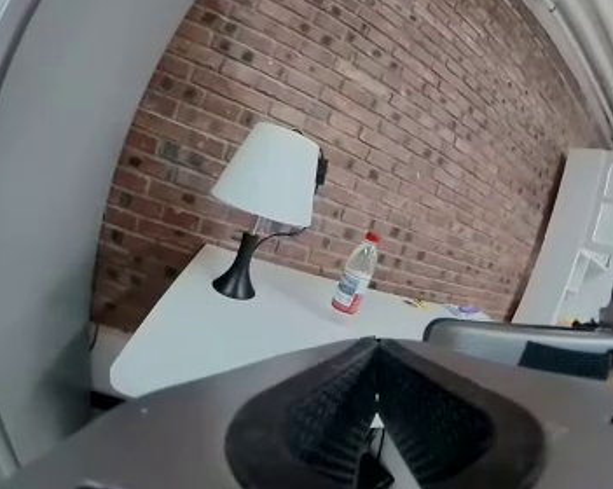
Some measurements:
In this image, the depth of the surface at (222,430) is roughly 2 in.
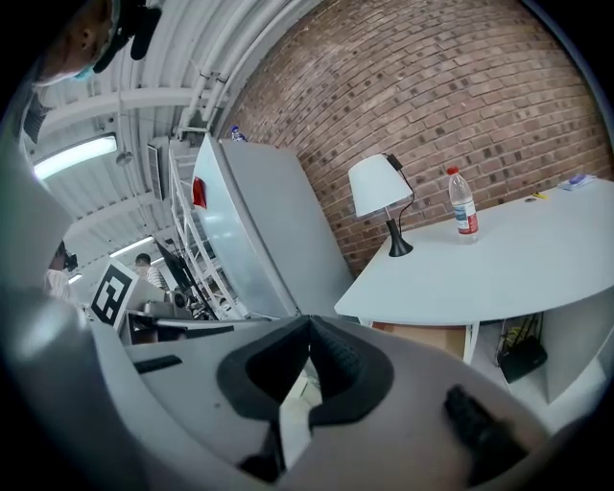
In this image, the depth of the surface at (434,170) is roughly 21 in.
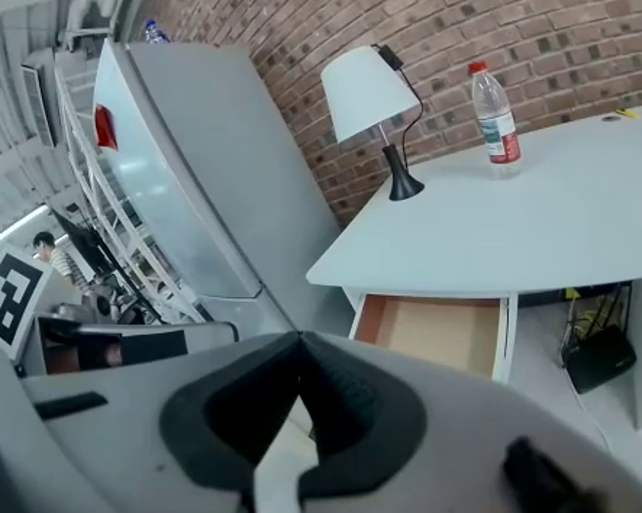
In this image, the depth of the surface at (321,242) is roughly 35 in.
